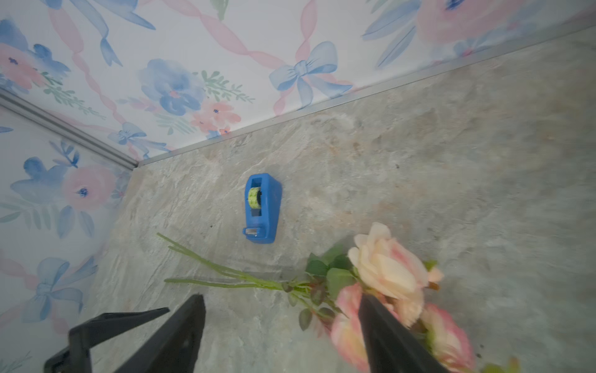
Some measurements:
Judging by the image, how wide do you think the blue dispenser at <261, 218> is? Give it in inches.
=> 2.6 inches
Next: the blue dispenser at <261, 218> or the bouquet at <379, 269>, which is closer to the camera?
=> the bouquet
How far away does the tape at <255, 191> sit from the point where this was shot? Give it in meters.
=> 0.377 meters
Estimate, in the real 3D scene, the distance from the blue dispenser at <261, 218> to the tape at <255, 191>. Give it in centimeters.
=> 4.8 centimeters
